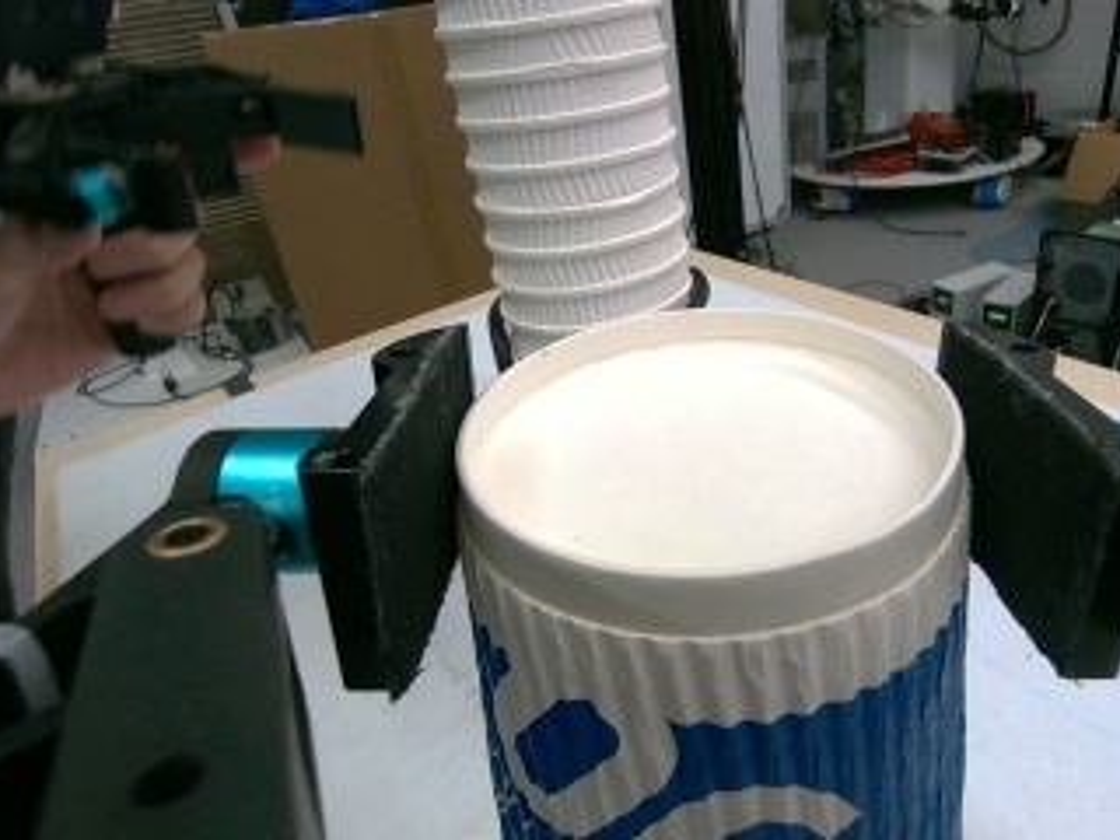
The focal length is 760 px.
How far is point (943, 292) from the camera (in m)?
1.813
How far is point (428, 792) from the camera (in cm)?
26.7
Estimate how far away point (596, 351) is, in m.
0.121
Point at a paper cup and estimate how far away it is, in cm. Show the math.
Pixel: (712, 516)
Edge pixels: (467, 575), (964, 575)
Size in pixels = 964 − 467 = 497 px
Real size ≈ 5.6 cm
Depth = focal length × real size ÷ size in pixels = 760 × 5.6 ÷ 497 = 8.6 cm
